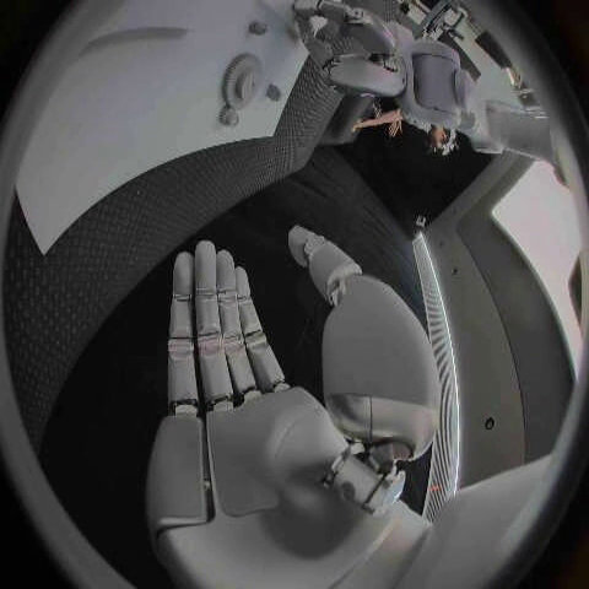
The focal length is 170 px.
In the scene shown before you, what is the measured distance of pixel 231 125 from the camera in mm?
162

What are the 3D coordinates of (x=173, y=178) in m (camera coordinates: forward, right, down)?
(0.160, -0.147, -0.118)

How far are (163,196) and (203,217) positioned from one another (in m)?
0.12

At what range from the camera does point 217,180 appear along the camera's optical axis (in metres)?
0.25

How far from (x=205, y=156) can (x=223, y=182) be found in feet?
0.28

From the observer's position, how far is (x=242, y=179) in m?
0.32

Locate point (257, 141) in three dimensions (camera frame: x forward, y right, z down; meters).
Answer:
(0.269, -0.063, -0.239)

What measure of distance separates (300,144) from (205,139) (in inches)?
16.32

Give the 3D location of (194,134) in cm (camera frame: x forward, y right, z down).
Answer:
(14.3, -11.3, -15.3)

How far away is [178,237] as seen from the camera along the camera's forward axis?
244 millimetres

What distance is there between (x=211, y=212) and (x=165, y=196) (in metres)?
0.14

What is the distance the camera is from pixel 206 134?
0.16 metres

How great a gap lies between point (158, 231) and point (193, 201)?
0.225 ft

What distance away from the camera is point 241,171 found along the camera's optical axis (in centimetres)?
29.7

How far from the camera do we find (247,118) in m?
0.20

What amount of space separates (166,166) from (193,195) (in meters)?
0.08

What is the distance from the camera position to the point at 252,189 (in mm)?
403

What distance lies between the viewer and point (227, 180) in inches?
10.97
